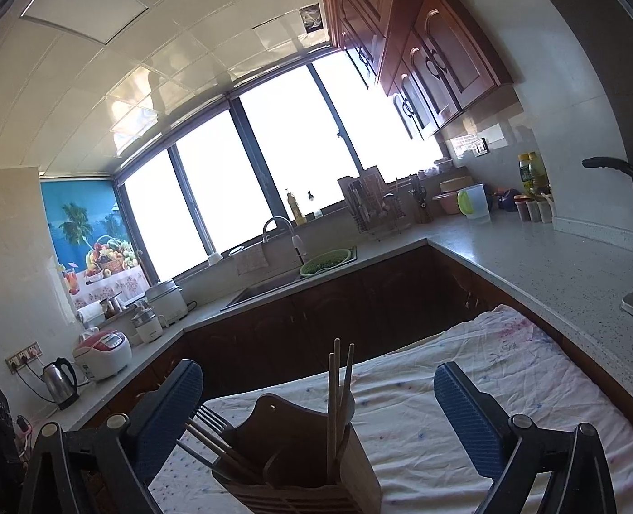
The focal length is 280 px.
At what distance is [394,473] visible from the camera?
0.262 metres

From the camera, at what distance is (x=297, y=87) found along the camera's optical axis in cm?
184.2

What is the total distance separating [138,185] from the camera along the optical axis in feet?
6.977

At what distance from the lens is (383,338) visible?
133.4cm

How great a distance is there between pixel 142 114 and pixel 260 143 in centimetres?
95.6

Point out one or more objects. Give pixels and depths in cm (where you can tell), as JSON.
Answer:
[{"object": "kettle", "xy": [59, 381]}, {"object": "holder", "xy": [311, 473], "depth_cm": 21.8}, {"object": "fork", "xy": [213, 419], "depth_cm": 27.0}]

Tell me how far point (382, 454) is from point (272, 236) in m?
1.685

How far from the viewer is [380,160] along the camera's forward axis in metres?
1.865

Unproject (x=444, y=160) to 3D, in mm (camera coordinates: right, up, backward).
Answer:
(861, 672, -1683)

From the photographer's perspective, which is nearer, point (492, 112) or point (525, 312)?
point (525, 312)

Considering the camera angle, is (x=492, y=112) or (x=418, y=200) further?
(x=418, y=200)

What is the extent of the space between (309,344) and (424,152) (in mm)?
1477

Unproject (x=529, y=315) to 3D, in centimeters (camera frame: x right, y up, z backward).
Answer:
(41.9, -10.5, -42.1)

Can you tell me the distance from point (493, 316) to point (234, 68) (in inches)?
81.90

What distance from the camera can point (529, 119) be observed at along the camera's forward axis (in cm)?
55.0

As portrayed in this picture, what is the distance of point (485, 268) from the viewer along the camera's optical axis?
24.14 inches

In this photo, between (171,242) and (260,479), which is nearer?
(260,479)

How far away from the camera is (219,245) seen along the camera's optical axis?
7.048ft
